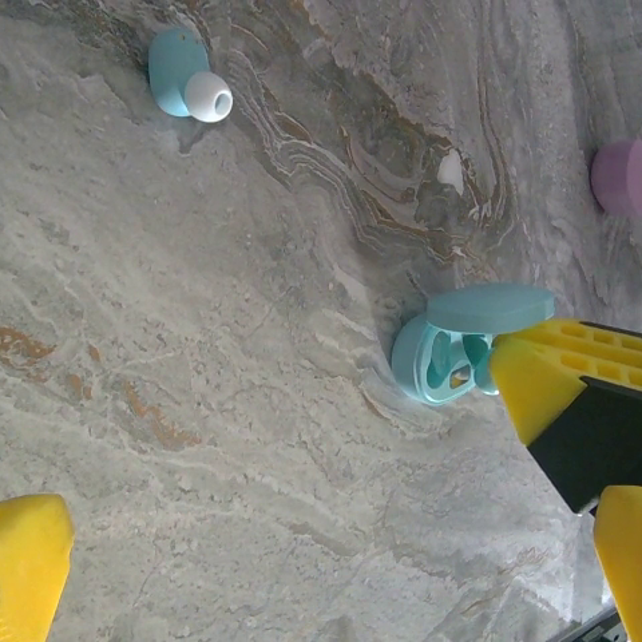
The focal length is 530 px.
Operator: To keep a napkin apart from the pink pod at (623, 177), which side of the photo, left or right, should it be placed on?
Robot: left
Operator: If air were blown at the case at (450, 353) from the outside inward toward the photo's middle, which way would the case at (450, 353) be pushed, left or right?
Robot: left
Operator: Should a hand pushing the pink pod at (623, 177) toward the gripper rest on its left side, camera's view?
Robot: no
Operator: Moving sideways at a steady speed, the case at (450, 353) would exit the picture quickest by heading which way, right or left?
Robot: right
